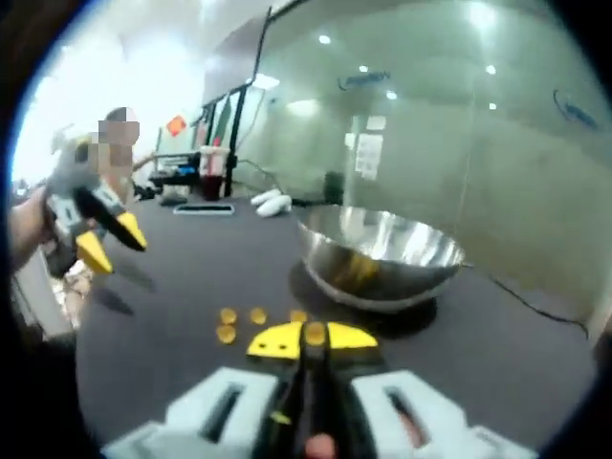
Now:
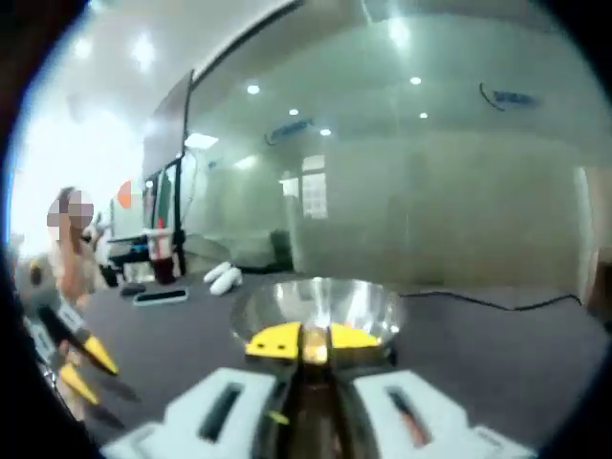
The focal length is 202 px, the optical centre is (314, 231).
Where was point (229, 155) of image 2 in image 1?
[295, 94]
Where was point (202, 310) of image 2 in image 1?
[246, 226]
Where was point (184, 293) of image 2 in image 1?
[229, 208]
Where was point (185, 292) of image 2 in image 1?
[230, 208]
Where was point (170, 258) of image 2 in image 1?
[220, 177]
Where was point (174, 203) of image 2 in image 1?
[232, 129]
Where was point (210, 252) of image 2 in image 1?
[259, 184]
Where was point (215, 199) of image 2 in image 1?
[273, 133]
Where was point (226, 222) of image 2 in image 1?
[280, 156]
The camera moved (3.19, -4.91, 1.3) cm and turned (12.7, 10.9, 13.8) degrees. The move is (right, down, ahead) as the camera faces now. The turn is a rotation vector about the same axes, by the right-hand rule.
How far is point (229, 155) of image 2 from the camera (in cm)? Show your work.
Match in image 1: (295, 94)
Lens distortion: too large to triangulate
Depth ≈ 91.4 cm
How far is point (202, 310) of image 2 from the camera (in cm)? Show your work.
Match in image 1: (246, 226)
Lens distortion: too large to triangulate
Depth ≈ 37.5 cm
